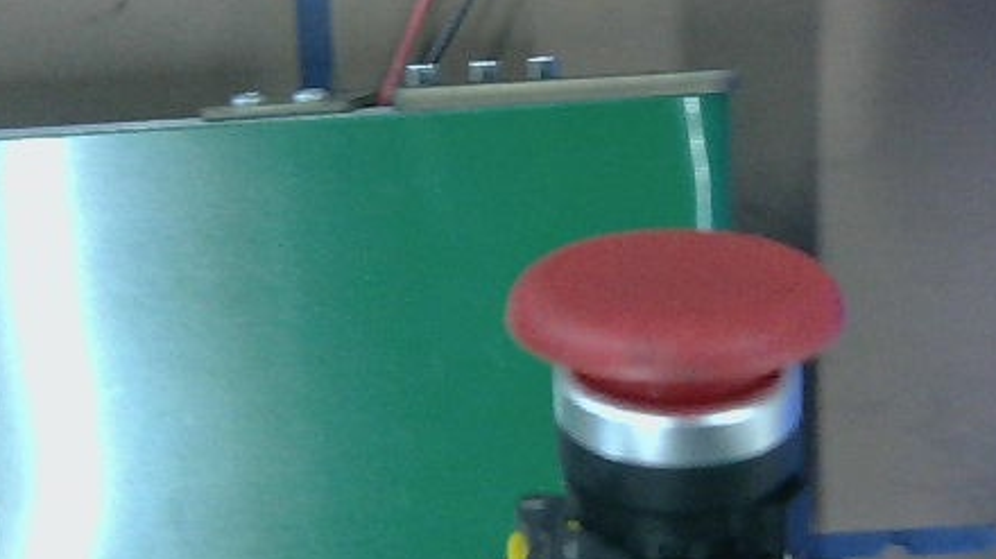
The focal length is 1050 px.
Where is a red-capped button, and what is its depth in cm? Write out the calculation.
Location: (668, 320)
Endpoints: (508, 319), (843, 319)
Apparent size = 843 - 508 = 335 px
Actual size ~ 4.3 cm
Distance from the camera = focal length * actual size / apparent size = 1050 * 4.3 / 335 = 13.5 cm
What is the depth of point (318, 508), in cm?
26.4
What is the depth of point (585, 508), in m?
0.14
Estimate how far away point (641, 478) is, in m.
0.13
